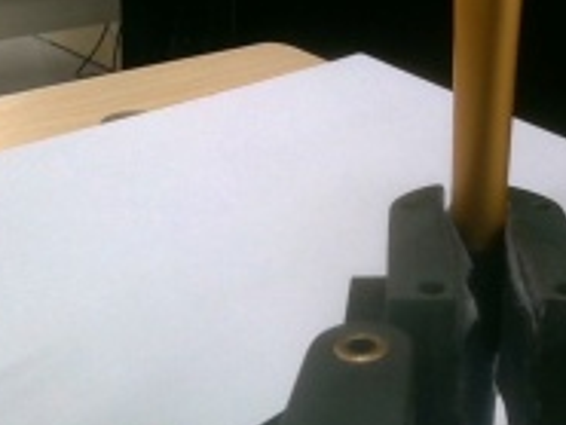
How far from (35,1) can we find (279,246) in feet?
5.24

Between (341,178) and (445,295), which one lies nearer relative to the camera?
(445,295)

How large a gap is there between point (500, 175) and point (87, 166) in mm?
339

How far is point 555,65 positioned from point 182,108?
0.87 metres

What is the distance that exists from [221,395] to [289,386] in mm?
27

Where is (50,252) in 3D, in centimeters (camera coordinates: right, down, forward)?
(-10.4, 1.8, 32.9)

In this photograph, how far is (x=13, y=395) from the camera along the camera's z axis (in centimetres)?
25.6

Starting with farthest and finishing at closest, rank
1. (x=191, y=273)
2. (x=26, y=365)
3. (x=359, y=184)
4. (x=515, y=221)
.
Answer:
1. (x=359, y=184)
2. (x=191, y=273)
3. (x=26, y=365)
4. (x=515, y=221)

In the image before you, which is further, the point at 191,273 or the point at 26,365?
the point at 191,273

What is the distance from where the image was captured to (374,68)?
62.3 cm

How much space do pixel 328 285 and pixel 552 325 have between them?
0.26 m

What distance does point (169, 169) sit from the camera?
0.41 meters

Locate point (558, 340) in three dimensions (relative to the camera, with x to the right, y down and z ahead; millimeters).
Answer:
(31, 15, 71)

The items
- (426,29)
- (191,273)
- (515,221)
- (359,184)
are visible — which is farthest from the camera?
(426,29)

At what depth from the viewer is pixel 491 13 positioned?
8.1 cm

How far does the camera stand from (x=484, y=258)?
94mm

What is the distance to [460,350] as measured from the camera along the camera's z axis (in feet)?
0.25

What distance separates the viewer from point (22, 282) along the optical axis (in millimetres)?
308

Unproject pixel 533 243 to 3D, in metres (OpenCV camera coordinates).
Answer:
(0.034, 0.004, 0.085)

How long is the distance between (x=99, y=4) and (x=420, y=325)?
1.97 metres

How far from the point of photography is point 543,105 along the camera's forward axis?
1170 mm

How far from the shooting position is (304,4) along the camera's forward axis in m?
1.46

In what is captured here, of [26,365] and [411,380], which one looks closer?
[411,380]
